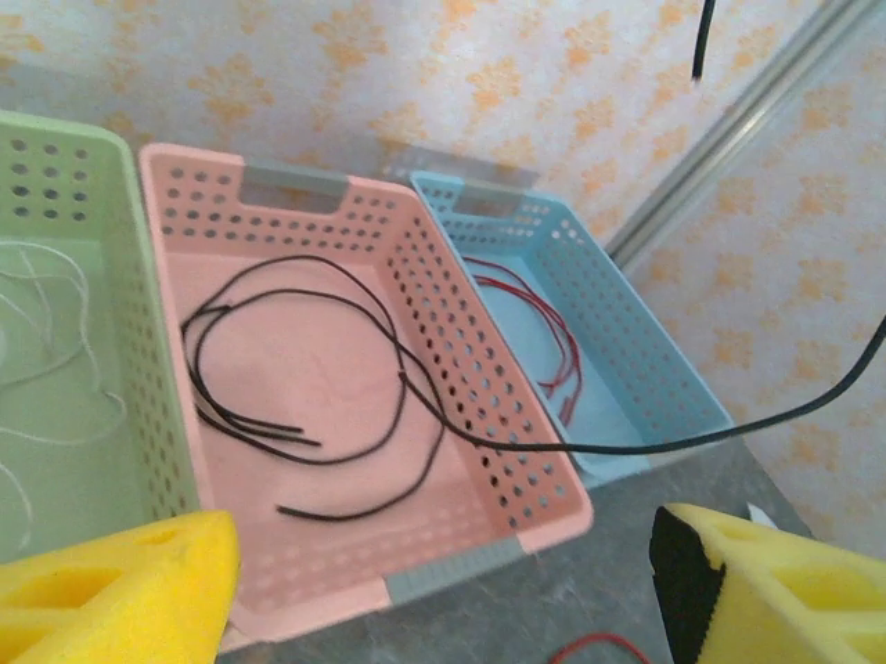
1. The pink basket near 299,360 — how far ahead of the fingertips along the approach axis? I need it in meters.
Approximately 0.267 m
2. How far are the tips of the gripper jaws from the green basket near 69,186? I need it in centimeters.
Approximately 35.1 cm
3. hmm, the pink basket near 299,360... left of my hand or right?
Left
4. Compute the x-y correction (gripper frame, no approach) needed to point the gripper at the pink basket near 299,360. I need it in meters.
0.102 m left, 0.112 m down
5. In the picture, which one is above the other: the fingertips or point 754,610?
The fingertips
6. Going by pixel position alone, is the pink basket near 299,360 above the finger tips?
Yes
